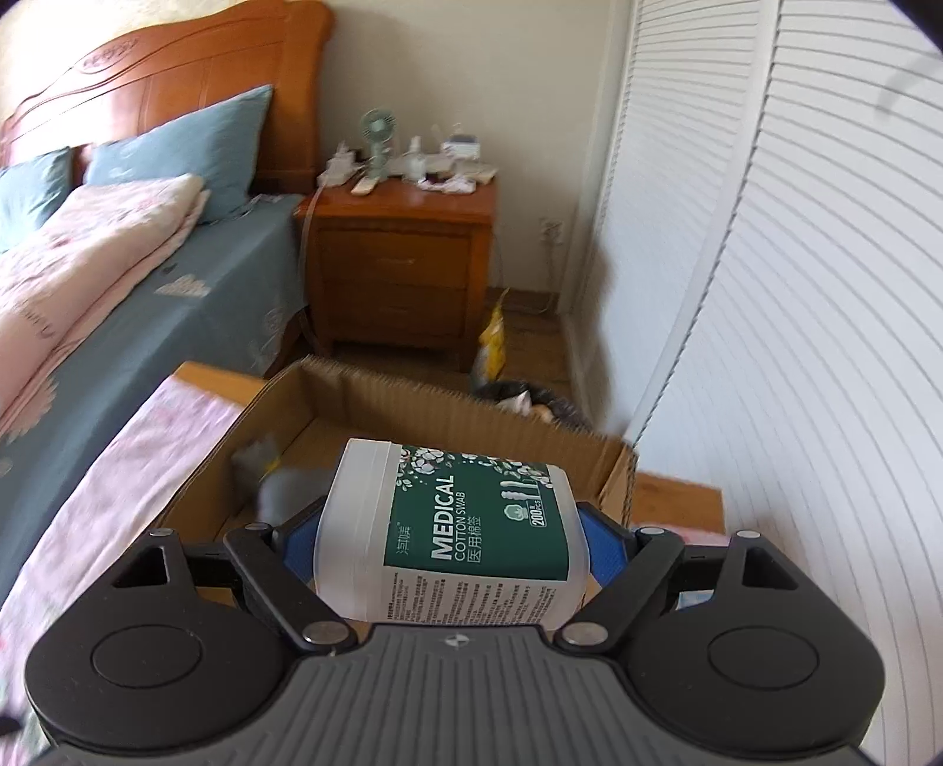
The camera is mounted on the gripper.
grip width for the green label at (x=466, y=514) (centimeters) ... 4.8
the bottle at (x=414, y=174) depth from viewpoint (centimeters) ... 106.6
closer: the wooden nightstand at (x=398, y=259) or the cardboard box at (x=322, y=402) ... cardboard box
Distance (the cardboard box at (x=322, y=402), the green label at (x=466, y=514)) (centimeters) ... 24.6
